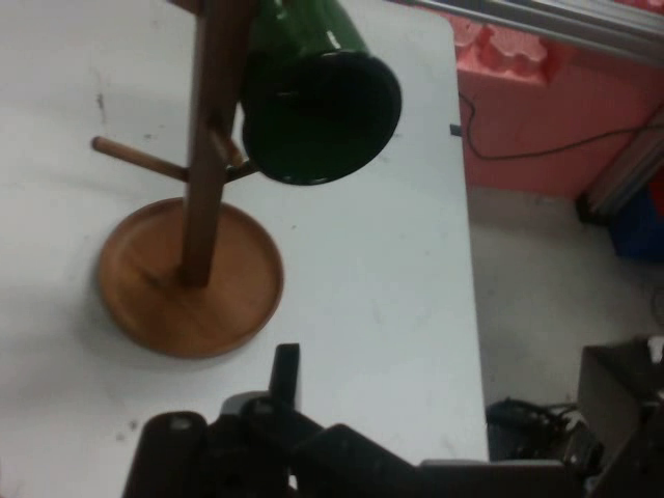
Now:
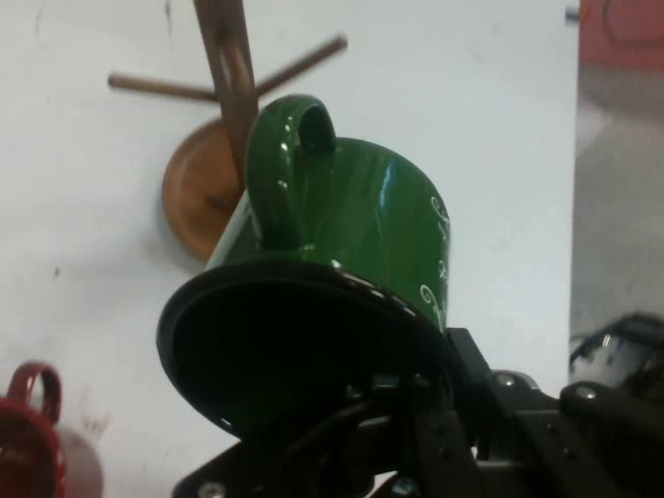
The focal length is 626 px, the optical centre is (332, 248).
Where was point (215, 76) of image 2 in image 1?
[195, 152]
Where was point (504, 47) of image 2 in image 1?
[404, 155]
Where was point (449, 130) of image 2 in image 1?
[365, 221]
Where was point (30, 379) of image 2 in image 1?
out of view
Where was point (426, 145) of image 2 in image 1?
[347, 234]
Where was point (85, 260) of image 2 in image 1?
[8, 341]
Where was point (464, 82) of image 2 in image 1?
[374, 182]
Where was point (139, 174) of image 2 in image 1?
[68, 254]
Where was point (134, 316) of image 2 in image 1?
[64, 399]
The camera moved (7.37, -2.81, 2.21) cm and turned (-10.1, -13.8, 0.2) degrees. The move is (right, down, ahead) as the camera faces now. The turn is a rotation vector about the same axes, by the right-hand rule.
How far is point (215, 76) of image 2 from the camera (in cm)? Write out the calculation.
In image 1: (195, 152)
Lens distortion: small
Without the rotation = (195, 152) rotated by (10.1, 13.8, -0.2) degrees = (345, 38)
Disparity in x = 345 - 215 = 130 px
Pixels from centre = 345 - 332 = 13 px
Depth = (focal length · move right - pixels from centre · move ahead) / disparity = (626 · 7.37 - 13 · 2.21) / 130 = (4613.62 - 28.73) / 130 = 4584.89 / 130 = 35.3 cm
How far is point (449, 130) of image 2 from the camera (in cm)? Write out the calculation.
In image 1: (365, 221)
Lens distortion: small
Without the rotation = (365, 221) rotated by (10.1, 13.8, -0.2) degrees = (524, 104)
Disparity in x = 524 - 449 = 75 px
Pixels from centre = 524 - 332 = 192 px
Depth = (focal length · move right - pixels from centre · move ahead) / disparity = (626 · 7.37 - 192 · 2.21) / 75 = (4613.62 - 424.32) / 75 = 4189.3 / 75 = 55.9 cm
